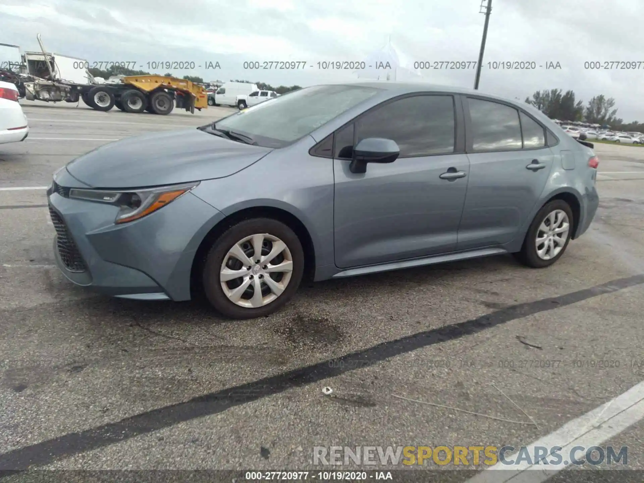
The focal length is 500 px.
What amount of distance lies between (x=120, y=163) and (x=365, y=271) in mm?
1799

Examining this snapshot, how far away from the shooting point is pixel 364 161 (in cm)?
338

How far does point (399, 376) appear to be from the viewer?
111 inches

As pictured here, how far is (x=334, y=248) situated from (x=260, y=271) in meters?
0.56

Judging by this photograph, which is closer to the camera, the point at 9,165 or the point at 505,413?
the point at 505,413

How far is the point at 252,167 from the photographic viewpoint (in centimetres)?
312

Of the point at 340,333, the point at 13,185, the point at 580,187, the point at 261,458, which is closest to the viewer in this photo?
the point at 261,458

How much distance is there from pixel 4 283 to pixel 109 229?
1.32 meters

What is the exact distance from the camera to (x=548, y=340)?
133 inches

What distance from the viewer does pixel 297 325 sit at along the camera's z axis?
3.32m

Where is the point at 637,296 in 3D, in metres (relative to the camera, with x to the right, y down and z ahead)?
(2.71, 0.47, 4.33)

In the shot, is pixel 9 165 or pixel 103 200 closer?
pixel 103 200

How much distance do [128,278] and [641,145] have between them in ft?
210

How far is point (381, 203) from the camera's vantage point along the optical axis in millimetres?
3547

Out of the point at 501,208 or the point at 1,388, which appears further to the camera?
the point at 501,208

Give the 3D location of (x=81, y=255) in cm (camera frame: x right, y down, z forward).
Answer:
(-141, 8, 294)

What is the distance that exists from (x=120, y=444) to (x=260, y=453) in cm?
60

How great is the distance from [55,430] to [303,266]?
68.1 inches

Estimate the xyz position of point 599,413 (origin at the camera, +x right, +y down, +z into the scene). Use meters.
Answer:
(1.46, 0.91, 2.66)

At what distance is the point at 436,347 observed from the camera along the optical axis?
316 cm

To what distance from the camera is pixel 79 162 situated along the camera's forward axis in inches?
131

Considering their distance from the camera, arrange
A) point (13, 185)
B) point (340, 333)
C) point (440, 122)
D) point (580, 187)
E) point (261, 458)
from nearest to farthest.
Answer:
point (261, 458) → point (340, 333) → point (440, 122) → point (580, 187) → point (13, 185)

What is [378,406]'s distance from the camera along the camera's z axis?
255 cm
